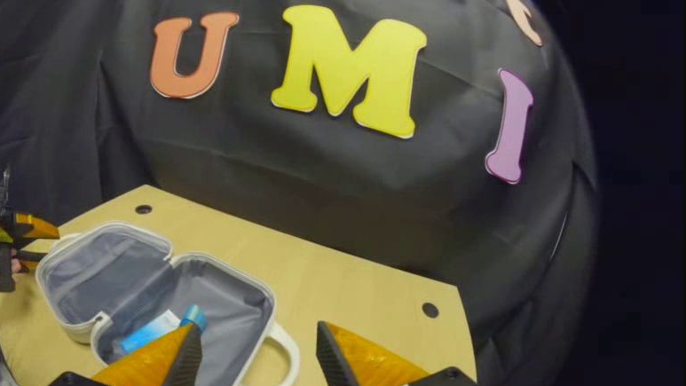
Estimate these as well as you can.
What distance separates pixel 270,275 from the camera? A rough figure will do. about 23 in
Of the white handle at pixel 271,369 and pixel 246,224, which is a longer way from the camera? pixel 246,224
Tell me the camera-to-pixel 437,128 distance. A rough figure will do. about 26 in
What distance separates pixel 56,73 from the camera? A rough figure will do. about 19 in
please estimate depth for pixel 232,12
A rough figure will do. about 26 in
